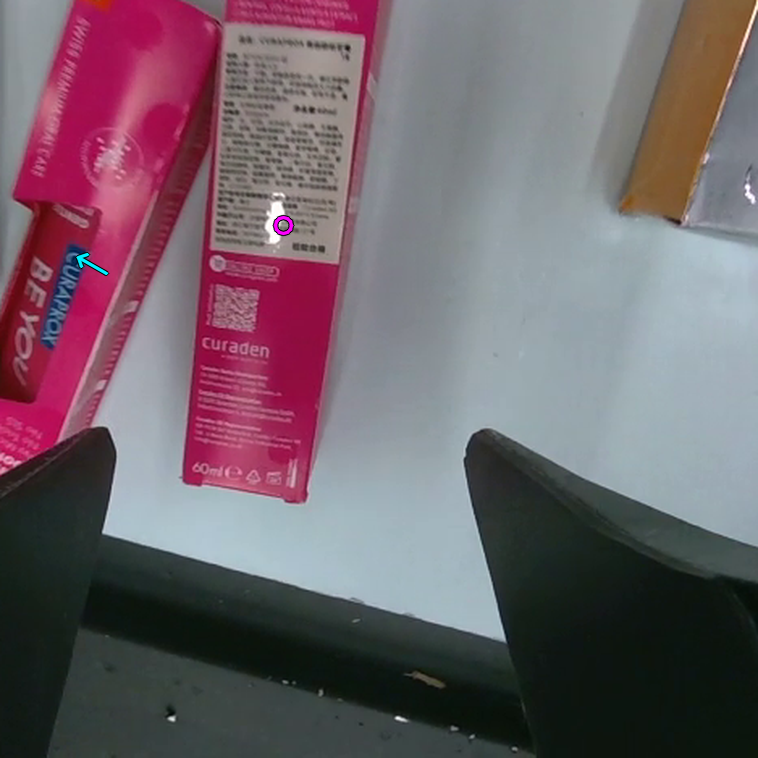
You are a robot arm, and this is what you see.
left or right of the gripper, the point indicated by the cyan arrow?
left
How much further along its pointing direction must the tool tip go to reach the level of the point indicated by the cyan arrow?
0.055 m
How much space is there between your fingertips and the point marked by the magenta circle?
0.057 m
